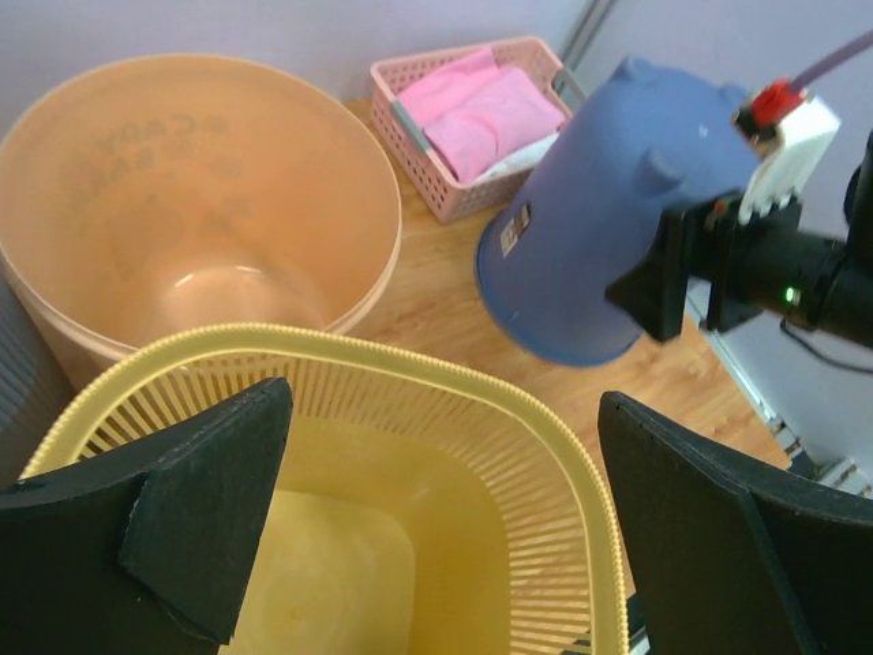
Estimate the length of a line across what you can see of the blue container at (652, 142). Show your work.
True size ≈ 32.8 cm
Opposite edges: (519, 343), (705, 80)
Size in pixels = √((705 − 519)² + (343 − 80)²) = 322 px
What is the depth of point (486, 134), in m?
0.666
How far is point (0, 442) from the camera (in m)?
0.282
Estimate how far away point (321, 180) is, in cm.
46.5
